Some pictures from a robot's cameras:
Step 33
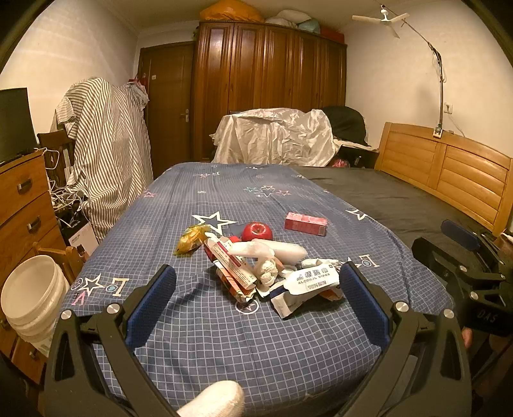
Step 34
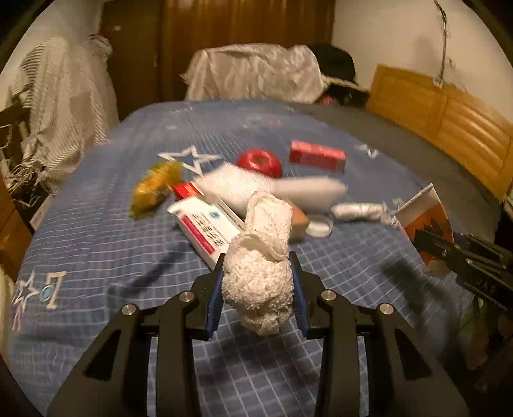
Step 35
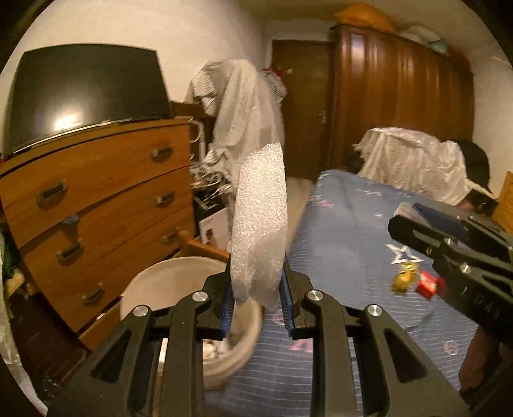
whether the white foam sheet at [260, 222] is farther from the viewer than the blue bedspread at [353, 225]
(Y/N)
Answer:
N
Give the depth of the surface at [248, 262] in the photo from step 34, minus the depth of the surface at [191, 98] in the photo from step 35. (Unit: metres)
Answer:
-1.069 m
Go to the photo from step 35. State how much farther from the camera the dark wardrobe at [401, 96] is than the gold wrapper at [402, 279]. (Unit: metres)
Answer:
Approx. 1.051 m
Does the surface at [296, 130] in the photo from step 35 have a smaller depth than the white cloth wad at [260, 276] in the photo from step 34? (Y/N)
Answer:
N
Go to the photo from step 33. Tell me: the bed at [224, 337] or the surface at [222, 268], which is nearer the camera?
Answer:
The bed at [224, 337]
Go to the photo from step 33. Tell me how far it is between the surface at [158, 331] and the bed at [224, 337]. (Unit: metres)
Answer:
Approx. 0.101 m
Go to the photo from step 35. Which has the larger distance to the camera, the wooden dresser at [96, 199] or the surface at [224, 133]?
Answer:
The surface at [224, 133]
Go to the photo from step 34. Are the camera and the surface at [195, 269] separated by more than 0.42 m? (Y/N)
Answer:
N
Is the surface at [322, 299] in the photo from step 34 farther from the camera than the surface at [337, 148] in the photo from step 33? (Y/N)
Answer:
N
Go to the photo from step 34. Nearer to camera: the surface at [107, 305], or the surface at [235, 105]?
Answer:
The surface at [107, 305]
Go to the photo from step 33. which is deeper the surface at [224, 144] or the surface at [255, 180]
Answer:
The surface at [224, 144]
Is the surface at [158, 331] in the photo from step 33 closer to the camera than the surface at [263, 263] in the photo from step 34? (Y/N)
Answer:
N
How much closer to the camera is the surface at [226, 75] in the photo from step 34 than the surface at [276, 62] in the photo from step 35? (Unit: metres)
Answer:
0.951 m
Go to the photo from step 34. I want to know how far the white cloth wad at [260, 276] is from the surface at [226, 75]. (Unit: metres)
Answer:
Approx. 1.550 m
